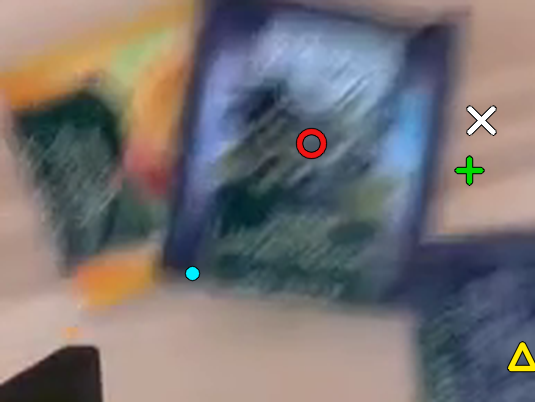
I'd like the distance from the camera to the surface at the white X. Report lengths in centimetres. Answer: The surface at the white X sits about 22.6 cm away.
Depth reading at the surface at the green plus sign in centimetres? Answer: Estimated at 22.7 cm.
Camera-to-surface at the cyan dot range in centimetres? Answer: Approximately 22.3 cm.
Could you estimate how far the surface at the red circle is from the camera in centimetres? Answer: About 22.4 cm from the camera.
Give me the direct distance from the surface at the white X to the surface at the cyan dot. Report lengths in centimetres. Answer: 8.2 cm or so.
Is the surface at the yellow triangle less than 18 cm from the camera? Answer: nope
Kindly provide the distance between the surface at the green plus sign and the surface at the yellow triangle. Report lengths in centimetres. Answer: Approximately 4.9 cm.
